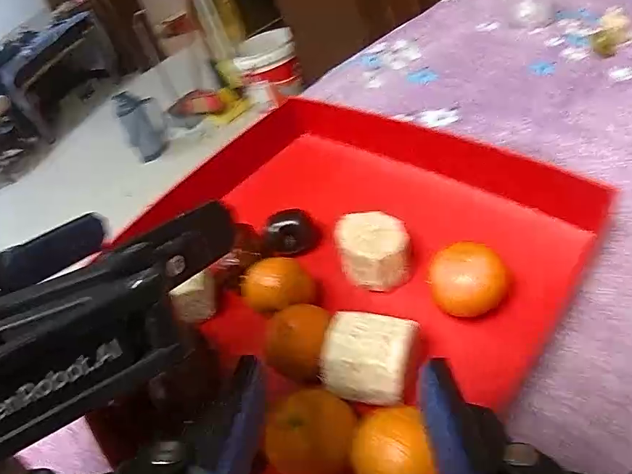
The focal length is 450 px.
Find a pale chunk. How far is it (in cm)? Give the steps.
Location: (368, 348)
Opposite edges: (356, 400), (375, 314)
Size in pixels = sqrt((375 - 356)^2 + (400 - 314)^2) = 88 px
Real size ≈ 3.4 cm
Depth = focal length * real size / size in pixels = 450 * 3.4 / 88 = 17.4 cm
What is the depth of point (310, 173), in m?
0.296
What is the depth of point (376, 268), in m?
0.205
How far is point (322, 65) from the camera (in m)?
1.667
